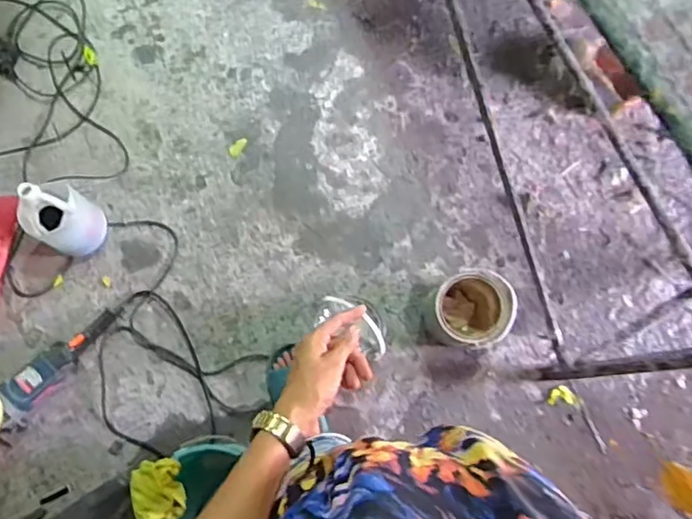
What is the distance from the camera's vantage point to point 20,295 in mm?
1503

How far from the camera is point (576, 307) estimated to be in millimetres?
1599

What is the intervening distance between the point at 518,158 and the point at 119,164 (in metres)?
1.120

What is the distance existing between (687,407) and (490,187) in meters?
0.797

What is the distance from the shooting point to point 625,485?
152.4 cm

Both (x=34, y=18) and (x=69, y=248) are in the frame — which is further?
(x=34, y=18)

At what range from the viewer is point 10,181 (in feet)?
5.177

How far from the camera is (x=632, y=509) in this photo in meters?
1.511

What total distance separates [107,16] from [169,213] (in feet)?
2.097

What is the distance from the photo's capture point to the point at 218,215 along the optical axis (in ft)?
5.145

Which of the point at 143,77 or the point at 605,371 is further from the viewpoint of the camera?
the point at 143,77

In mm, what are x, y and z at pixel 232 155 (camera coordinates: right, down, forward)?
(-317, -291, 1604)

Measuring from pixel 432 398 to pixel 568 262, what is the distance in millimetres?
535

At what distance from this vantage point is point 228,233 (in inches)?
61.26

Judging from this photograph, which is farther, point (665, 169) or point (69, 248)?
point (665, 169)

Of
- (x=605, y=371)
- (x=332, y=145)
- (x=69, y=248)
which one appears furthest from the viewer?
(x=332, y=145)

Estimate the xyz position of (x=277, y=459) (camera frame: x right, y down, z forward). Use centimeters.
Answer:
(-6.4, 18.5, 53.3)

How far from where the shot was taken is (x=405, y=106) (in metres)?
1.661

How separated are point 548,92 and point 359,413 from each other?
1.047m

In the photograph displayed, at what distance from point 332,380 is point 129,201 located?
1175 millimetres

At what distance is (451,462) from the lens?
53.4 cm

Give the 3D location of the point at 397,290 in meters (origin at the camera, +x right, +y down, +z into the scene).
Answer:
(0.136, 0.081, 1.548)

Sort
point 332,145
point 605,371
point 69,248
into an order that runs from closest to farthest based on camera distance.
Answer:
1. point 605,371
2. point 69,248
3. point 332,145
